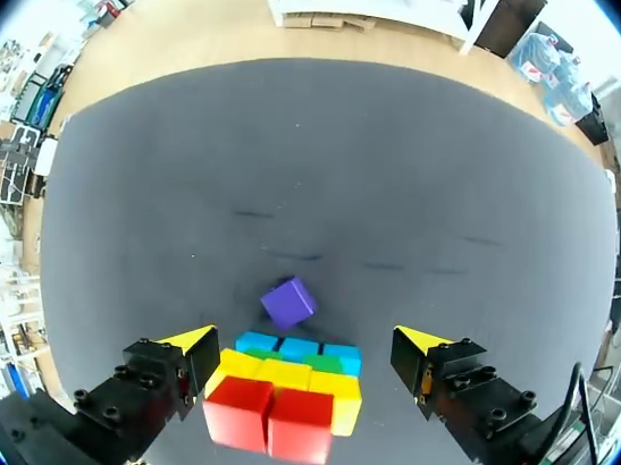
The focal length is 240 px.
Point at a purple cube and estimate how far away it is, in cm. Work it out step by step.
Pixel: (290, 303)
Endpoints: (277, 286), (300, 321)
Size in the image = √((300 − 277)² + (321 − 286)²) = 42 px
Actual size ≈ 3.1 cm
Depth = focal length × actual size / size in the image = 240 × 3.1 / 42 = 17.7 cm
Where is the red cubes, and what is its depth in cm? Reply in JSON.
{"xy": [274, 420], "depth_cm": 8.5}
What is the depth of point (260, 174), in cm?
20.7
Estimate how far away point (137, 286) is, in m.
0.22
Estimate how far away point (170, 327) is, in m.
0.21
